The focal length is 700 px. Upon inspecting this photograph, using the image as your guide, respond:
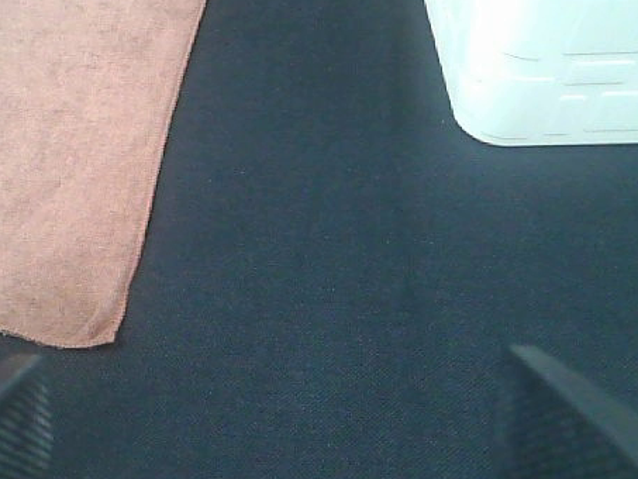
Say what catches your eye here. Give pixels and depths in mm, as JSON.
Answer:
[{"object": "white bin", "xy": [562, 31], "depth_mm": 408}]

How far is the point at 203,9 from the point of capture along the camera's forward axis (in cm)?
57.8

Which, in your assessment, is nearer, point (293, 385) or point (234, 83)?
point (293, 385)

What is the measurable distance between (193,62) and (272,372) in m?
0.269

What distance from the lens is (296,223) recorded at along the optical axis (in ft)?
1.464

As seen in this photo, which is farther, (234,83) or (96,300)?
(234,83)

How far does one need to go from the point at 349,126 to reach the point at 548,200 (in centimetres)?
14.1

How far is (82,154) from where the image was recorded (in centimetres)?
47.3

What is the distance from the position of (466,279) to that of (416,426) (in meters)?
0.099

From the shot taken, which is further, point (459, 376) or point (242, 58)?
point (242, 58)

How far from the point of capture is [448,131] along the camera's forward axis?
0.503 m

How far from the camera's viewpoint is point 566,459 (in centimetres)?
9.9

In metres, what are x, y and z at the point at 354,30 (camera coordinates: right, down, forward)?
(0.028, -0.169, 0.569)

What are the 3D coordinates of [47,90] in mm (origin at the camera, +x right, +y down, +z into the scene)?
(-202, -110, 510)

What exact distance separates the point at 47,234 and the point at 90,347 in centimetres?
8.8

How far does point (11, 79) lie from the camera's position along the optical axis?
0.516 meters

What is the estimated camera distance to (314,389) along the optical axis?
0.379 meters

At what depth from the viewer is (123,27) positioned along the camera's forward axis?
22.03 inches
